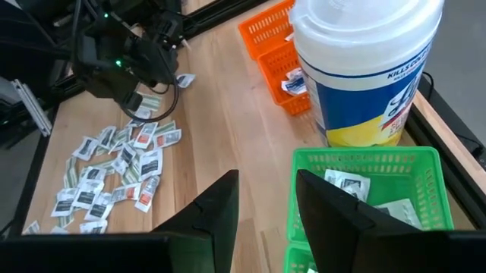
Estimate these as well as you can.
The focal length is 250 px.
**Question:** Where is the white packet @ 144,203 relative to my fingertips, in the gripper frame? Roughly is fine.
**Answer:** It's 7 in left, 8 in down and 10 in forward in the gripper's frame.

